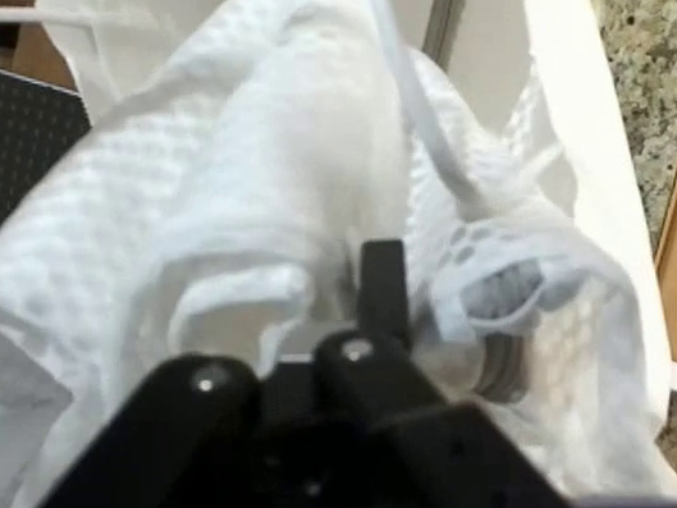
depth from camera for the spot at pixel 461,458 3.7 inches
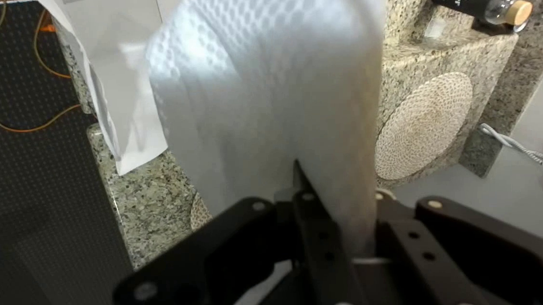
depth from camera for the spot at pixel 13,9 46.9 inches
